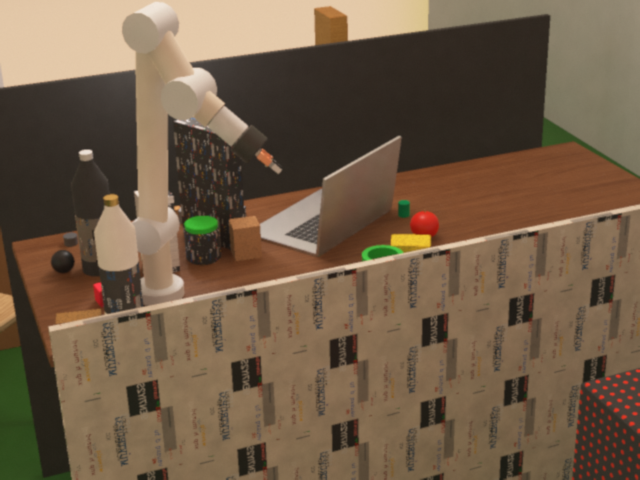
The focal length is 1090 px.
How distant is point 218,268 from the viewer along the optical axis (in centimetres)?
271.4

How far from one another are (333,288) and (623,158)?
145.41 inches

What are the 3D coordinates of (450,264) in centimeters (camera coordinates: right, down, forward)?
(28.4, 5.3, 237.8)

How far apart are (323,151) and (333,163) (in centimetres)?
5.5

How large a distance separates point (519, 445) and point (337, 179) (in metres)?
0.79

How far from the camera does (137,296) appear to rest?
2.43m

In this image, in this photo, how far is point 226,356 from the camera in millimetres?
2256

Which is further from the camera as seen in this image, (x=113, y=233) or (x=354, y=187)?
(x=354, y=187)

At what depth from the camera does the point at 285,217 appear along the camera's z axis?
116.10 inches

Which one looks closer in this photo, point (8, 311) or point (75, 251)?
point (75, 251)

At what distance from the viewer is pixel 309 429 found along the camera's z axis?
7.924 ft

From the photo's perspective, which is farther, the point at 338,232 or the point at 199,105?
the point at 338,232

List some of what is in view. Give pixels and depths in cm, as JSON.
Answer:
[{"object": "ball", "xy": [62, 261], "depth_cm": 267.7}, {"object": "box", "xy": [208, 176], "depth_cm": 275.9}]

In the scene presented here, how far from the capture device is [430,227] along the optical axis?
110.06 inches

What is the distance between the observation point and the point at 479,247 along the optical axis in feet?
7.84

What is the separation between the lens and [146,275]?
2.54 m

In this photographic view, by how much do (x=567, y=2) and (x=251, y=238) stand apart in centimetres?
371.2

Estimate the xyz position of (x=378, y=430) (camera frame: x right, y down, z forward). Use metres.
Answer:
(0.133, 0.435, 2.491)
